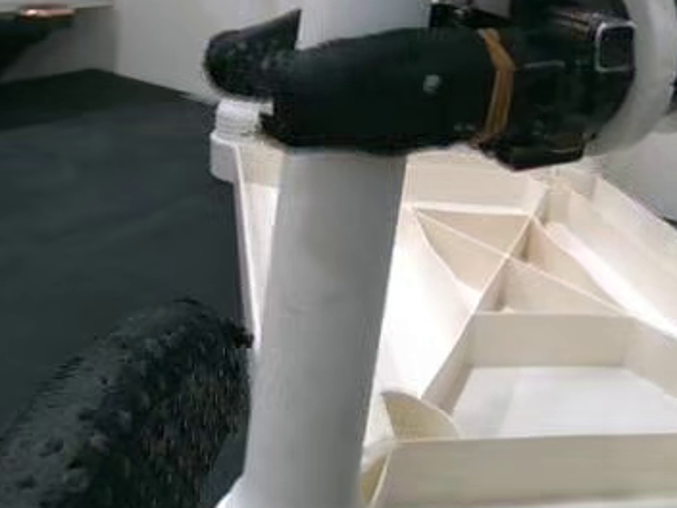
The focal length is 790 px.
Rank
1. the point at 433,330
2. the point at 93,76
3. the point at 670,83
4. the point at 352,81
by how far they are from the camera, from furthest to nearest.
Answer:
the point at 93,76, the point at 433,330, the point at 670,83, the point at 352,81

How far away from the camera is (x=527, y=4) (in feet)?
0.672

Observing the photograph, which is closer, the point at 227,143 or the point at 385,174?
the point at 385,174

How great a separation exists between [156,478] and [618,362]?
0.371m

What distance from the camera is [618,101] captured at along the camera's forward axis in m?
0.217

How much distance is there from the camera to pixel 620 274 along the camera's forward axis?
1.578 ft

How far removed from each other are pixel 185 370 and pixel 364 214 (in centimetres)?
11.2

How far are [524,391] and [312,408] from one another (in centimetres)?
18.7

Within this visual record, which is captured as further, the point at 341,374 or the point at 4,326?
the point at 4,326

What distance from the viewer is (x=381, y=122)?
6.91 inches

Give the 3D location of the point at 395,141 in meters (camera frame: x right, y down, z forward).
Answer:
(0.013, -0.026, 0.180)

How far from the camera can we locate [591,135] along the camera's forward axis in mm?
224

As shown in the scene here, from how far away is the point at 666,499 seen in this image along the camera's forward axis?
0.264 m

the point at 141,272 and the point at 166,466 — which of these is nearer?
the point at 166,466

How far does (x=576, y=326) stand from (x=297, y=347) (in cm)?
22.8

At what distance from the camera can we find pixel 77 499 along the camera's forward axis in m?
0.063

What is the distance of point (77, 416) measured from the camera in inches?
2.73

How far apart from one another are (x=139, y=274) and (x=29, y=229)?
0.293 feet

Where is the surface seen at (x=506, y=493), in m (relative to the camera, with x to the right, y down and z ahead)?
(0.056, 0.080, 0.256)

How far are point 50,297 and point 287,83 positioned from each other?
29.9 centimetres

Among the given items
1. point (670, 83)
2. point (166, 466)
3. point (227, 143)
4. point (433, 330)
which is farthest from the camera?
point (227, 143)

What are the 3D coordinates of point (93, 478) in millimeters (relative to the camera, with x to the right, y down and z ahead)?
(-19, 18, 65)

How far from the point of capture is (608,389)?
384 mm
